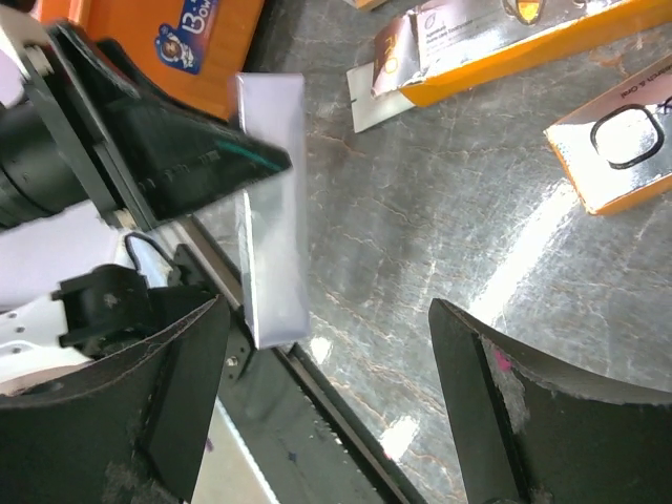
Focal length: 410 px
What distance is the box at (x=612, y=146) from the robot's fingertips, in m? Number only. 0.147
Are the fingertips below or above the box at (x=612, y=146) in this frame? below
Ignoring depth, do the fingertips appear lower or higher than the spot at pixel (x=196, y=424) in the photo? higher
